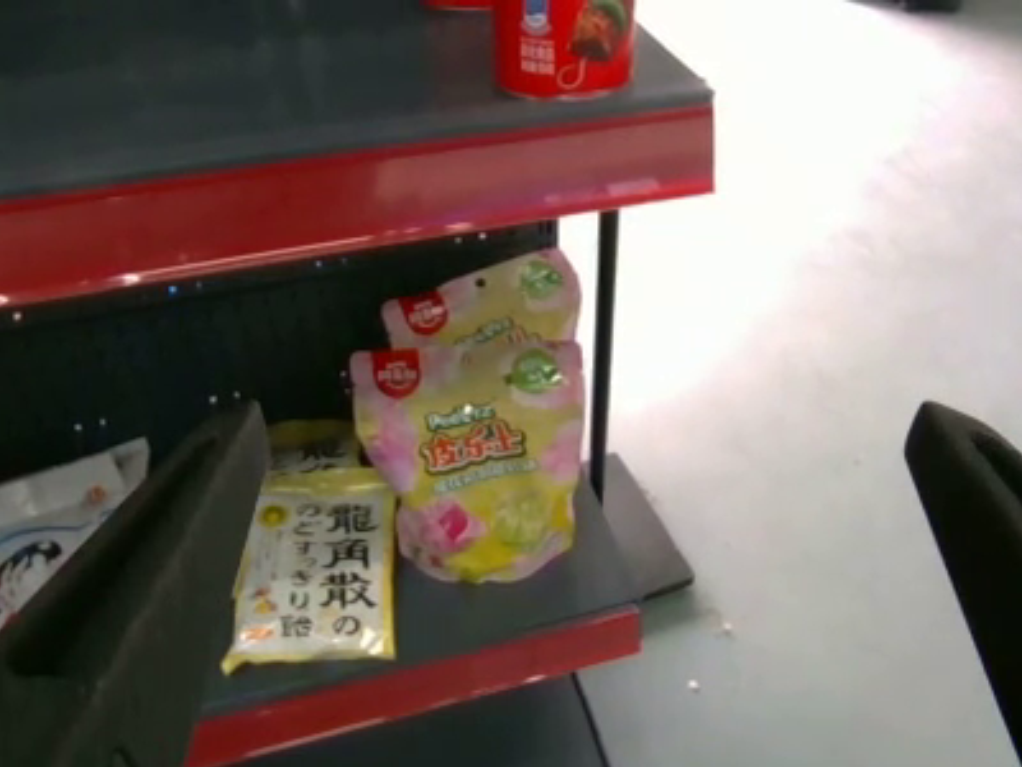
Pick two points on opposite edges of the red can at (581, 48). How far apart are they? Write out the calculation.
Actual size ≈ 6.1 cm
Edge pixels: (496, 48), (632, 48)
Apparent size = 632 − 496 = 136 px
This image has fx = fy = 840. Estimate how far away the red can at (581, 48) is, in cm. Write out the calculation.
Depth = focal length × actual size / apparent size = 840 × 6.1 / 136 = 37.7 cm
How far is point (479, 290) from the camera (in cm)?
68.8
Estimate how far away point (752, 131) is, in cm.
253.8
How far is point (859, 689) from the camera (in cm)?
133.5
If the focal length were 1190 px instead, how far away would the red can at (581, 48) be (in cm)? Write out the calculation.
Depth = focal length × actual size / apparent size = 1190 × 6.1 / 136 = 53.4 cm
